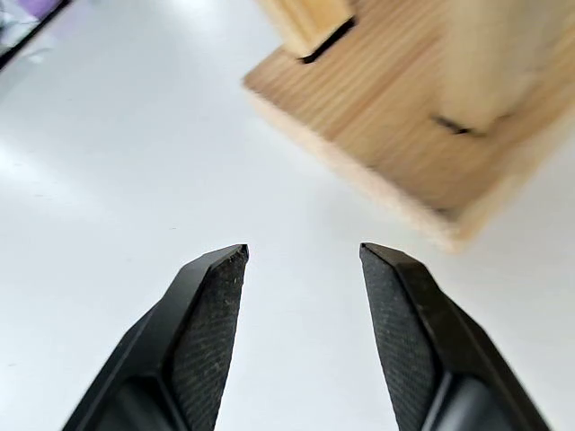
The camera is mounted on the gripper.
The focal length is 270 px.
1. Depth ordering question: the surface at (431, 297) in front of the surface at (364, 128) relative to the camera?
Yes.
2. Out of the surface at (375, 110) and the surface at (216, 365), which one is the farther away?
The surface at (375, 110).
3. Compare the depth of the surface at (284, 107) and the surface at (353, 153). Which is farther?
The surface at (284, 107).
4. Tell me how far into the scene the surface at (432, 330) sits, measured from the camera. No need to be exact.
2in.
